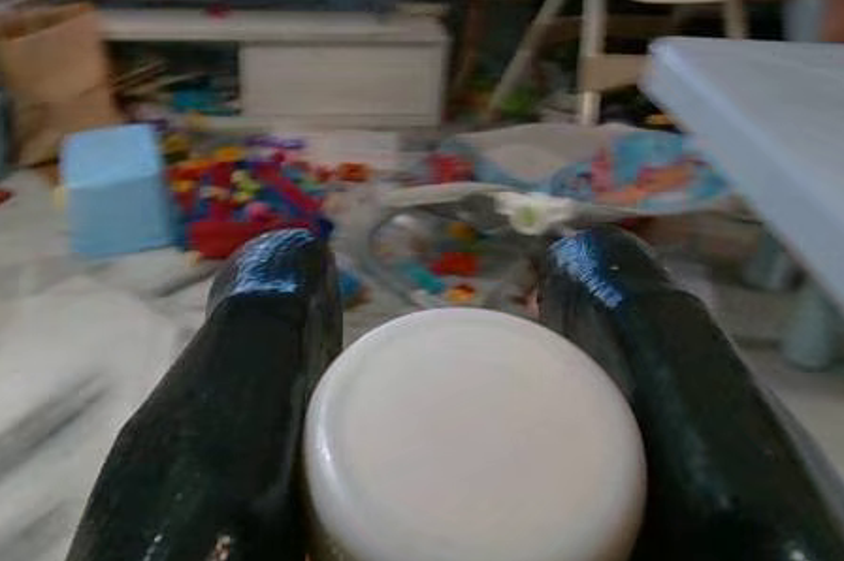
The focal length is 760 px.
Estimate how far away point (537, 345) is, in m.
0.07
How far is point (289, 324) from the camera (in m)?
0.07
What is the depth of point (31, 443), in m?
1.19
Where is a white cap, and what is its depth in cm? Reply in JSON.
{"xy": [473, 456], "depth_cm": 6.2}
